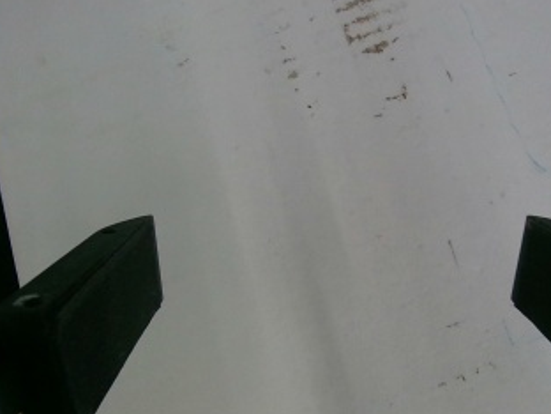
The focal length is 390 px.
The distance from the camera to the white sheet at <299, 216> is 220 mm.
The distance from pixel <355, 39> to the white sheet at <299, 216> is 116 mm.
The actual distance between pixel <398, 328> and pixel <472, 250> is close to 61 mm.
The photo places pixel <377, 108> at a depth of 228 mm.
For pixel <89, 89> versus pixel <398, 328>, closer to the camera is pixel <398, 328>.
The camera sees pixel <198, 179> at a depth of 228 mm.
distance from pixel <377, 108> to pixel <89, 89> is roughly 176 mm
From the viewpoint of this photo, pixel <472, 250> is 210 mm away.
